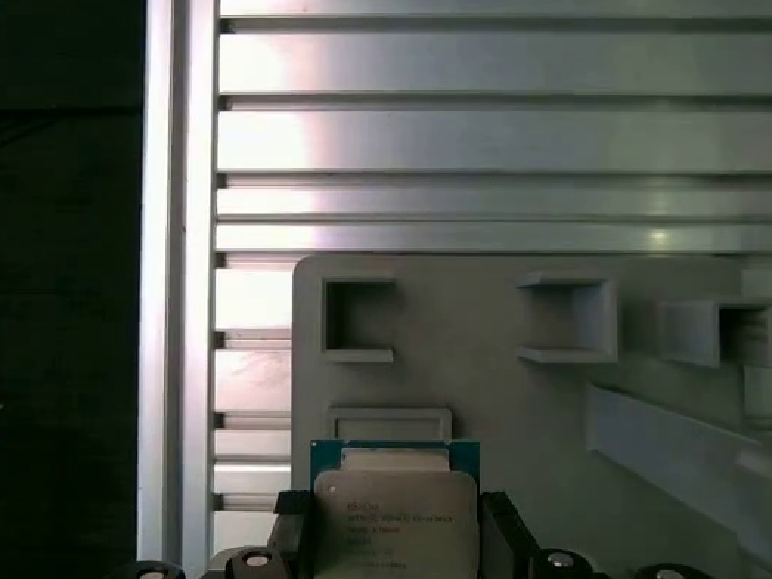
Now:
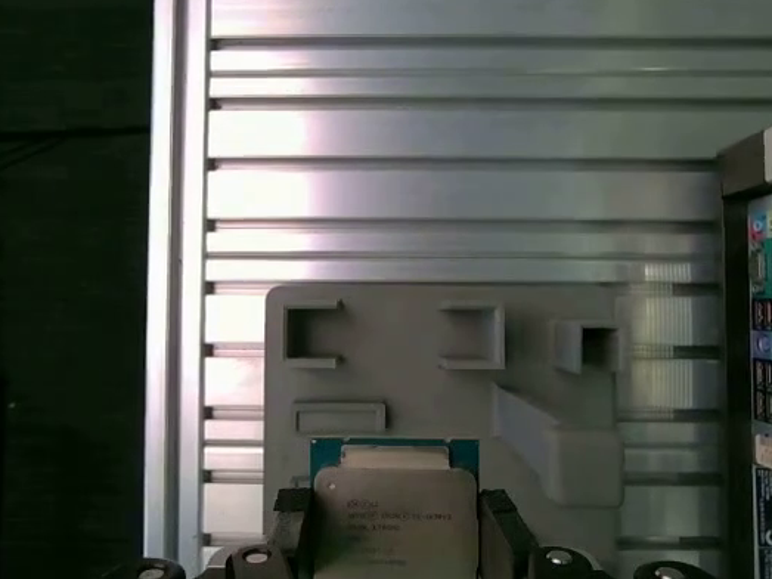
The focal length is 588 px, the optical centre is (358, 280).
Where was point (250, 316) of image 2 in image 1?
[273, 296]
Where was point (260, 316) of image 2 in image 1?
[286, 296]
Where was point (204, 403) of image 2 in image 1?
[213, 408]
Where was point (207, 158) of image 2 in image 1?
[217, 95]
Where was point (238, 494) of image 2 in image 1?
[258, 524]
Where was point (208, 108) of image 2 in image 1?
[219, 31]
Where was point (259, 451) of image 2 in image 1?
[285, 469]
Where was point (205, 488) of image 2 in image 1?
[216, 517]
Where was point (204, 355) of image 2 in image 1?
[213, 346]
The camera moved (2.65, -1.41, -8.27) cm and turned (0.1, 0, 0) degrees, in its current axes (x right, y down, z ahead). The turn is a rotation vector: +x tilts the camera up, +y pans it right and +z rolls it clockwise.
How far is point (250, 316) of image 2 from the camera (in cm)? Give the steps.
In image 1: (273, 296)
Lens distortion: small
With the camera's turn undone = (273, 296) rotated by (-0.1, 0, 0) degrees = (273, 297)
Parallax in x = 273 − 250 = 23 px
Pixels from centre = 273 − 358 = -85 px
Depth = (focal length × move right − pixels from centre × move ahead) / parallax = (588 × 2.65 − (-85) × (-8.27)) / 23 = (1558.2 − 702.95) / 23 = 855.25 / 23 = 37.2 cm
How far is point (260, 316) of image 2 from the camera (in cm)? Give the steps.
In image 1: (286, 296)
Lens distortion: small
With the camera's turn undone = (286, 296) rotated by (-0.1, 0, 0) degrees = (286, 297)
Parallax in x = 286 − 260 = 26 px
Pixels from centre = 286 − 358 = -72 px
Depth = (focal length × move right − pixels from centre × move ahead) / parallax = (588 × 2.65 − (-72) × (-8.27)) / 26 = (1558.2 − 595.44) / 26 = 962.76 / 26 = 37.0 cm
